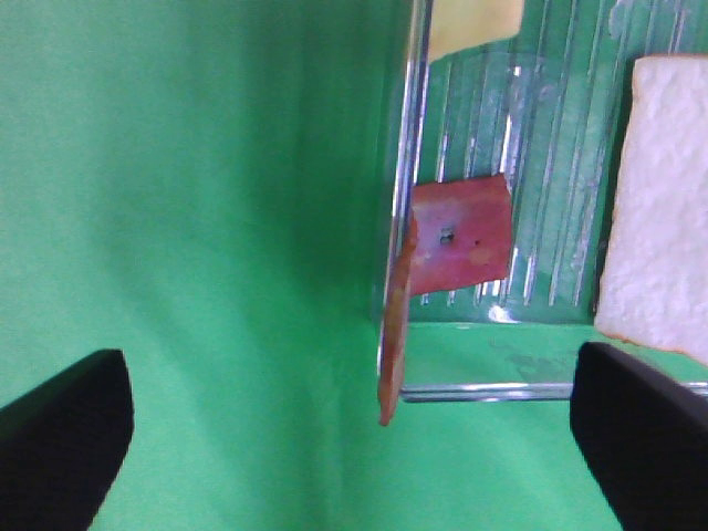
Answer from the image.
> Suppose you drive the end effector forward by 7 centimeters. Would you still come up short of the bacon at column 454, row 237? Reply YES or NO.
YES.
> side-to-side offset of the bacon at column 454, row 237 from fingertips
(in cm)
right 4.1
